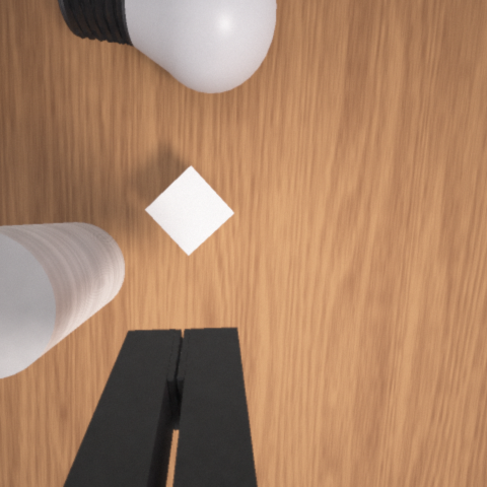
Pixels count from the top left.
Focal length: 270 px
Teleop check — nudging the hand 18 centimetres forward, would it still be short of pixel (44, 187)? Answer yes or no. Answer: no
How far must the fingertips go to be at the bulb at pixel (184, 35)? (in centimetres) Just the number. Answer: 10.5
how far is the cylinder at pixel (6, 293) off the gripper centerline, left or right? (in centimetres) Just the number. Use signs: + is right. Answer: -5.6
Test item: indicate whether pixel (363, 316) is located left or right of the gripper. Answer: right
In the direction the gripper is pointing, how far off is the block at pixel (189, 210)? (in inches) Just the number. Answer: 2.1
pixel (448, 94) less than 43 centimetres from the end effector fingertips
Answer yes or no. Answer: yes
